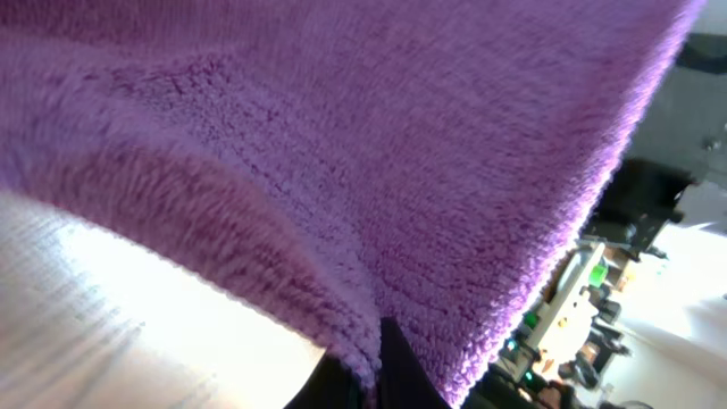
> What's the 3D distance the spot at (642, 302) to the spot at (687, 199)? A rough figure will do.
2.56 metres
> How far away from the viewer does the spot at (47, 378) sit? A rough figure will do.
0.16 metres
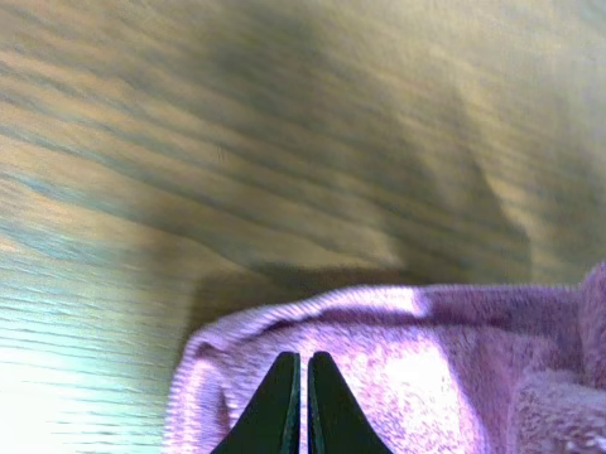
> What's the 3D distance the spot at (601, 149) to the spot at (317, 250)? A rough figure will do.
0.21 metres
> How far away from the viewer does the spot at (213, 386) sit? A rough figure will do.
0.15 metres
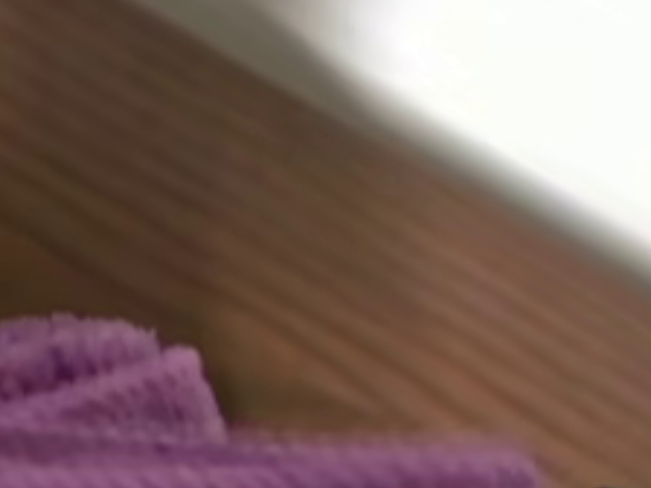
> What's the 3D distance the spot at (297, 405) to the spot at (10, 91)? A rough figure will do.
0.09 metres
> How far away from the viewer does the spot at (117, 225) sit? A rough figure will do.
0.20 metres
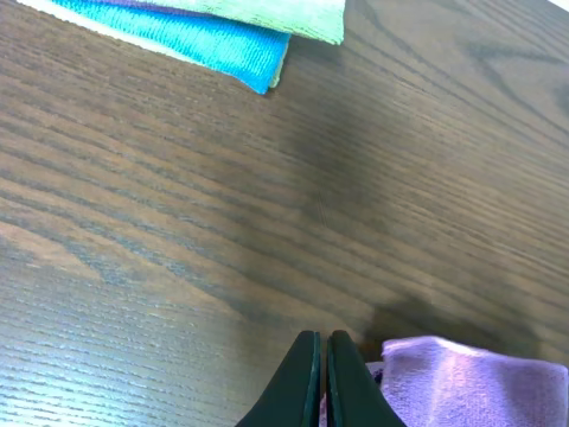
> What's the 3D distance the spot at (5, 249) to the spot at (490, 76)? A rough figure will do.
0.35 metres
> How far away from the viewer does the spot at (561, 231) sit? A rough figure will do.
0.28 metres
